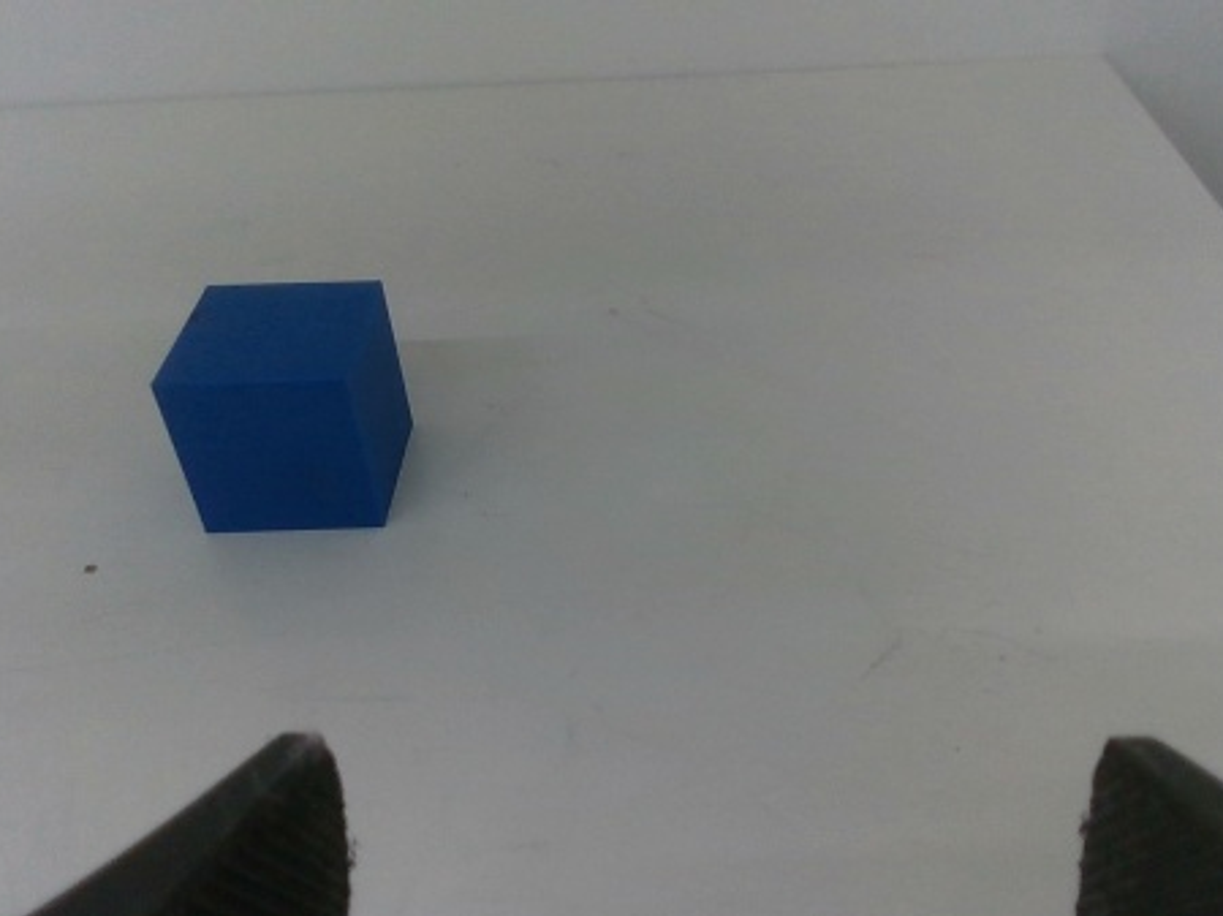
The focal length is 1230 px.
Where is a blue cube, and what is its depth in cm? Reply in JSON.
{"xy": [278, 406], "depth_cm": 32.1}
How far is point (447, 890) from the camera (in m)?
0.261
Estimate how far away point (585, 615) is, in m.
0.321
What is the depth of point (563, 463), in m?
0.370
